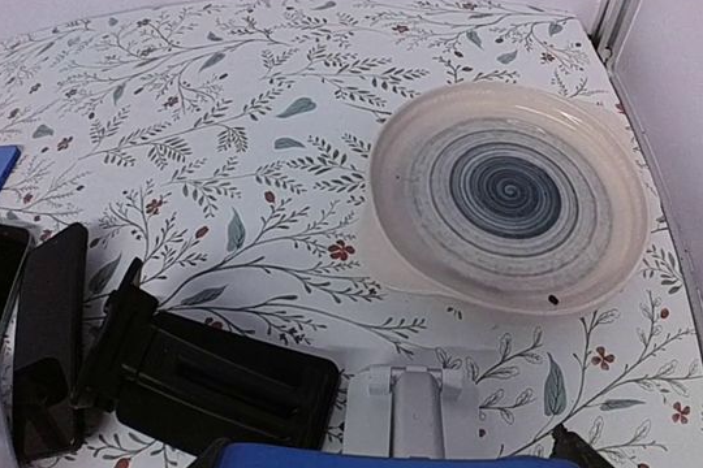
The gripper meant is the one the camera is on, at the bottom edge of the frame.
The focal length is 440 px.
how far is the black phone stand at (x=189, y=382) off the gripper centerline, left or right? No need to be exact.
left: 3 in
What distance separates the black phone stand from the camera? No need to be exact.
7 in
